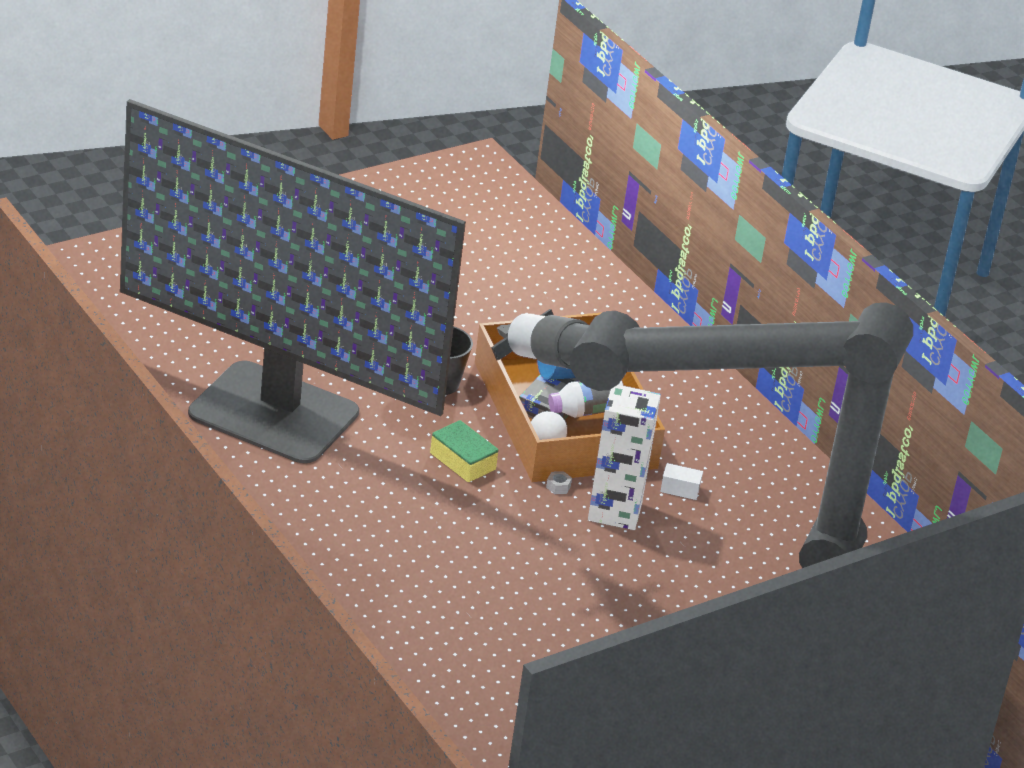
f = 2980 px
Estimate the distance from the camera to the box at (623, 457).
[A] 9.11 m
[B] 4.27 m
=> [B] 4.27 m
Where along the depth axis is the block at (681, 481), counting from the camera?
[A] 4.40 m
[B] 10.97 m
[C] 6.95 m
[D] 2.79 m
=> [A] 4.40 m
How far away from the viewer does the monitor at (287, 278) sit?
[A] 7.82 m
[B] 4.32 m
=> [B] 4.32 m
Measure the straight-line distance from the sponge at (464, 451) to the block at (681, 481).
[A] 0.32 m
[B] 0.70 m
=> [A] 0.32 m
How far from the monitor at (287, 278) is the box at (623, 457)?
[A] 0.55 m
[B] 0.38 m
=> [A] 0.55 m
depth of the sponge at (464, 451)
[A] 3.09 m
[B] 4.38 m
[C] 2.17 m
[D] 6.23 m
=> [B] 4.38 m
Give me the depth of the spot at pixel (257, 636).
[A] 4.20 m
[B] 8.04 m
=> [A] 4.20 m
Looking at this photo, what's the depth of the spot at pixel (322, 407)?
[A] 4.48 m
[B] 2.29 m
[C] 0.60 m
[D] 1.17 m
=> [A] 4.48 m
